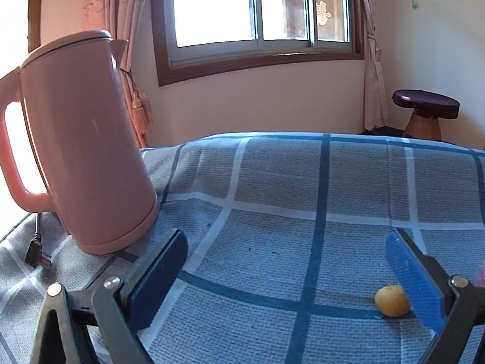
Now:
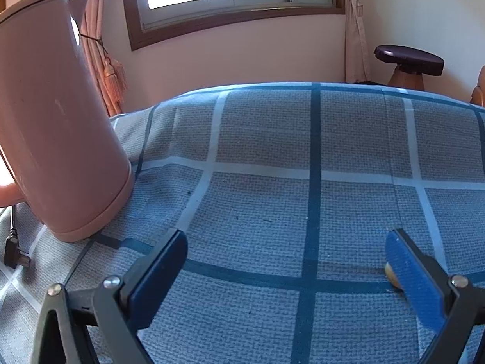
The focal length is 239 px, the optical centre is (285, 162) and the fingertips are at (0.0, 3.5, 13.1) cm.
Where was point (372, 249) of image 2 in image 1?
[365, 281]
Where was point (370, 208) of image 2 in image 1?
[367, 247]
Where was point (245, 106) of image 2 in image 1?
[263, 152]
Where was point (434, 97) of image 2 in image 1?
[434, 145]
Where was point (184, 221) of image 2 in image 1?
[203, 247]
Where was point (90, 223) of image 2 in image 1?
[115, 241]
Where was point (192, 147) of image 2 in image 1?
[214, 186]
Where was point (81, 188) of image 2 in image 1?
[111, 209]
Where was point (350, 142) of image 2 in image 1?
[354, 189]
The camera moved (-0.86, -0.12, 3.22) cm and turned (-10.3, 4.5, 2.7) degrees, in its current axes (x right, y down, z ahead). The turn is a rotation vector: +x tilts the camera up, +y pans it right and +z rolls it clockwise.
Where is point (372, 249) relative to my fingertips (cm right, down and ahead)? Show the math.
Match in image 1: (365, 281)
Lens distortion: too large to triangulate
Depth ~ 16.3 cm
Right of the camera ~ 6.6 cm
Down from the camera ~ 6.5 cm
Offset = (right, down, depth) - fingertips = (6.6, 6.5, 16.3) - (0.0, 3.5, 13.1) = (6.6, 3.0, 3.2) cm
If I closed now, would that point be between the fingertips? no
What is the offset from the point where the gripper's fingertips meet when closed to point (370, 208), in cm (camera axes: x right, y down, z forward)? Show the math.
Match in image 1: (367, 247)
Lens distortion: too large to triangulate
Depth ~ 19.4 cm
Right of the camera ~ 7.4 cm
Down from the camera ~ 3.9 cm
Offset = (right, down, depth) - fingertips = (7.4, 3.9, 19.4) - (0.0, 3.5, 13.1) = (7.4, 0.4, 6.3) cm
If I closed now, would that point be between the fingertips? no
